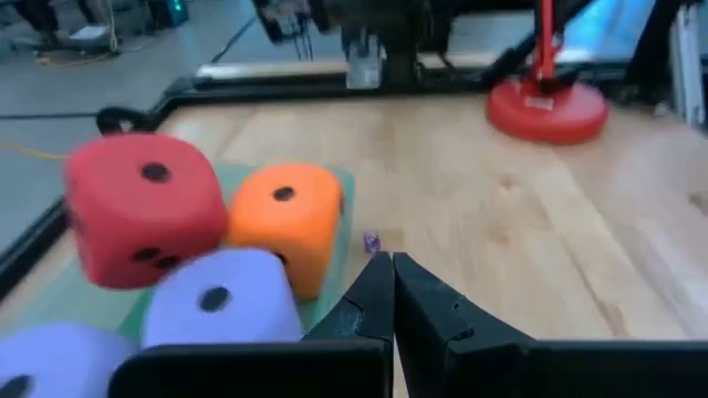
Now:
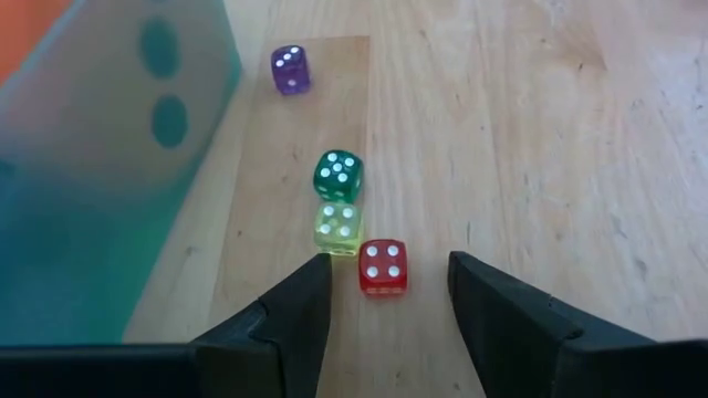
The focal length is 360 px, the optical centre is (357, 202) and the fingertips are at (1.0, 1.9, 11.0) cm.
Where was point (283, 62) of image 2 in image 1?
[371, 241]
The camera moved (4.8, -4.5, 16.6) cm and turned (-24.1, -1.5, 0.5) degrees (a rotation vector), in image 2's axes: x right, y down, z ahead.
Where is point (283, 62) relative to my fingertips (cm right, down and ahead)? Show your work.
Match in image 1: (371, 241)
Lens distortion: small
Without the rotation = (371, 241) rotated by (24.1, 1.5, -0.5) degrees = (381, 85)
Shift in x = 381 - 283 = 98 px
Pixels from centre = 381 - 357 = 24 px
Depth = (focal length * move right - pixels from centre * move ahead) / shift = (360 * 4.8 - 24 * 16.6) / 98 = (1728 - 398.4) / 98 = 1329.6 / 98 = 13.6 cm
Right of the camera = (x - centre x) * depth / focal length = (283 - 357) * 13.6 / 360 = -2.8 cm
Down from the camera = (y - centre y) * depth / focal length = (62 - 202) * 13.6 / 360 = -5.3 cm
Offset = (right, down, depth) - fingertips = (-2.8, -5.3, 13.6) - (1.0, 1.9, 11.0) = (-3.8, -7.2, 2.6) cm
Is that point where the fingertips would close? no
